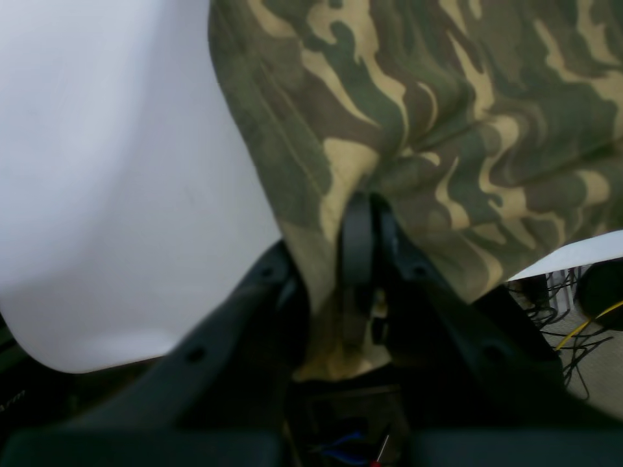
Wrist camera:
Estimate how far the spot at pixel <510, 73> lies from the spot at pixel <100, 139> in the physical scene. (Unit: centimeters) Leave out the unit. 25
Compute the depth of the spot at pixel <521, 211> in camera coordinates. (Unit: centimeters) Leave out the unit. 17
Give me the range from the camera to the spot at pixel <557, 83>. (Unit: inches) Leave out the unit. 7
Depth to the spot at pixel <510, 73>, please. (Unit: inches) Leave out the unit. 7
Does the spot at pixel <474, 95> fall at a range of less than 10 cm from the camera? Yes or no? No
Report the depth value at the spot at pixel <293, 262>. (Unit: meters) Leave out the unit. 0.10
